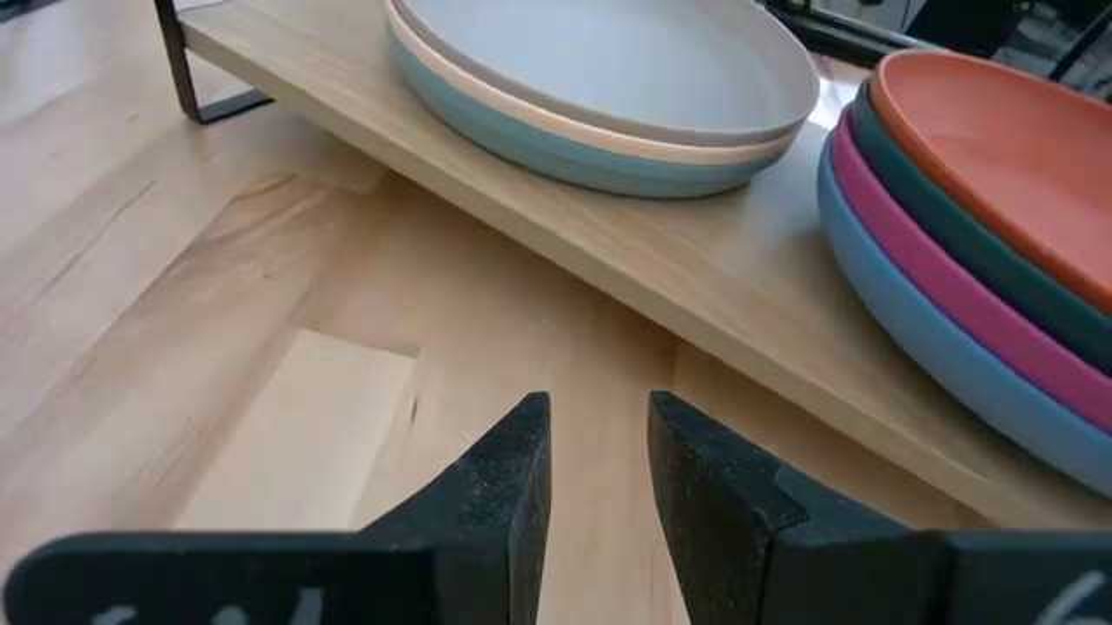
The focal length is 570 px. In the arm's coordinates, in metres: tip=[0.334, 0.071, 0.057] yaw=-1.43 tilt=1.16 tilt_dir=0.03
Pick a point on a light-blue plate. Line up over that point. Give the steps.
Light-blue plate: at (1029, 417)
Spot straight below the gripper: (528, 564)
Offset right in the picture: about 0.113 m
Offset up in the picture: about 0.017 m
Picture right, in the arm's axes = (cos(yaw), sin(yaw)) = (cos(-1.43), sin(-1.43)) = (0.140, -0.990)
Picture up, in the arm's axes = (-sin(yaw), cos(yaw)) = (0.990, 0.140)
Move = offset right * picture right + offset up * picture up = 0.113 * (0.140, -0.990) + 0.017 * (0.990, 0.140) = (0.033, -0.109) m
Goal = tip + move = (0.334, 0.071) + (0.033, -0.109) = (0.367, -0.038) m
Distance to move = sqrt(0.033^2 + (-0.109)^2) = 0.114 m
Lined up before moving (within 0.02 m)? 0.114 >= 0.02, so no
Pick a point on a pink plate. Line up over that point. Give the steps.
Pink plate: at (970, 304)
Spot straight below the gripper: (528, 564)
Offset right in the picture: about 0.092 m
Offset up in the picture: about 0.036 m
Picture right, in the arm's axes = (cos(yaw), sin(yaw)) = (cos(-1.43), sin(-1.43)) = (0.140, -0.990)
Picture up, in the arm's axes = (-sin(yaw), cos(yaw)) = (0.990, 0.140)
Move = offset right * picture right + offset up * picture up = 0.092 * (0.140, -0.990) + 0.036 * (0.990, 0.140) = (0.049, -0.086) m
Goal = tip + move = (0.334, 0.071) + (0.049, -0.086) = (0.383, -0.015) m
Distance to move = sqrt(0.049^2 + (-0.086)^2) = 0.099 m
Lined up before moving (within 0.02 m)? 0.099 >= 0.02, so no
